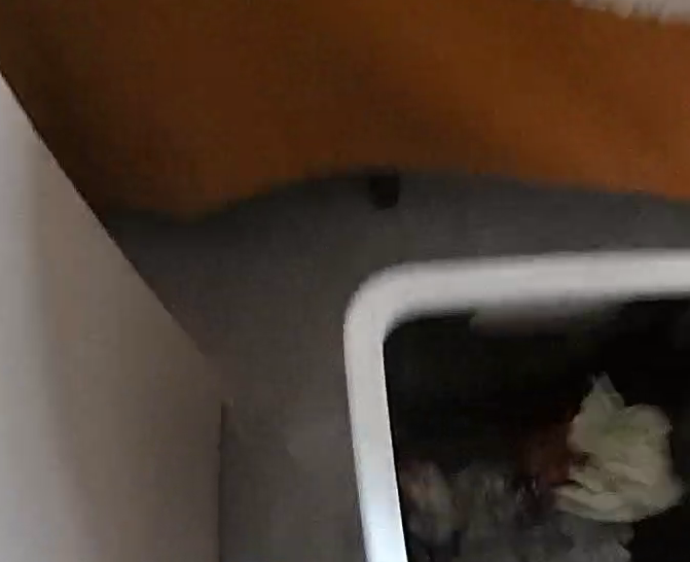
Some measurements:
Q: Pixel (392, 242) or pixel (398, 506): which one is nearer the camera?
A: pixel (398, 506)
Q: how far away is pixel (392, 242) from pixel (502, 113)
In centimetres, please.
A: 24.1 centimeters
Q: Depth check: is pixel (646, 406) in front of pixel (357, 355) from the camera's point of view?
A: no
